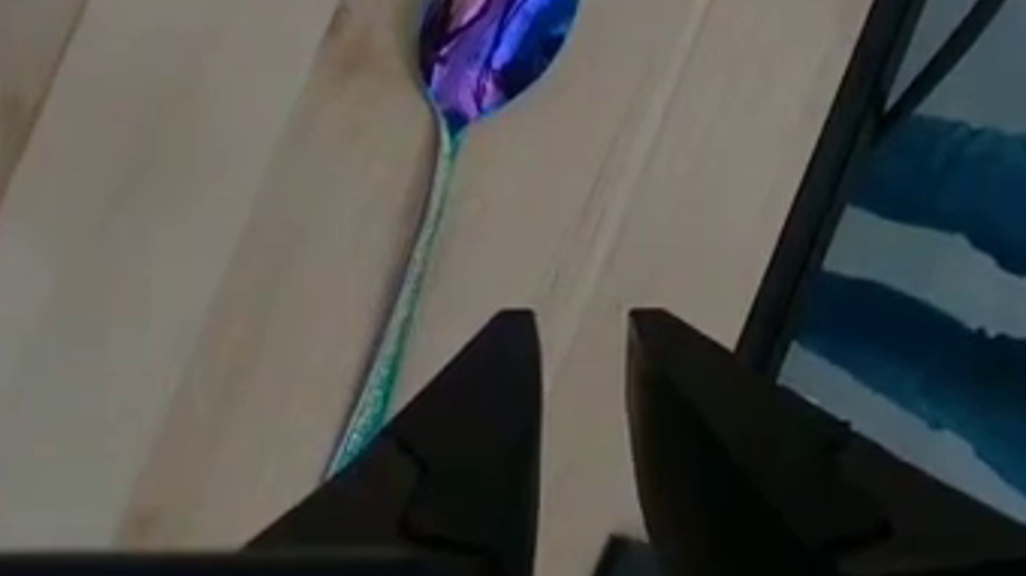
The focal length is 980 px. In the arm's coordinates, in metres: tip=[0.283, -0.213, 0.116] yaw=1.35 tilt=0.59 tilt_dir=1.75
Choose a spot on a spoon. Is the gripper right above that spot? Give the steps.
Spoon: at (502, 1)
Spot straight below the gripper: (254, 221)
Gap right in the image ≈ 0.049 m
Gap up in the image ≈ 0.047 m
Image right, in the arm's axes = (cos(yaw), sin(yaw)) = (cos(1.35), sin(1.35)) = (0.219, 0.976)
Image up, in the arm's axes = (-sin(yaw), cos(yaw)) = (-0.976, 0.219)
Move = gap right × image right + gap up × image up = 0.049 × (0.219, 0.976) + 0.047 × (-0.976, 0.219) = (-0.035, 0.058) m
Goal = tip + move = (0.283, -0.213) + (-0.035, 0.058) = (0.248, -0.155) m
Distance to move = √((-0.035)² + 0.058²) = 0.068 m
Lined up (within 0.02 m)? 0.068 ≥ 0.02, so no
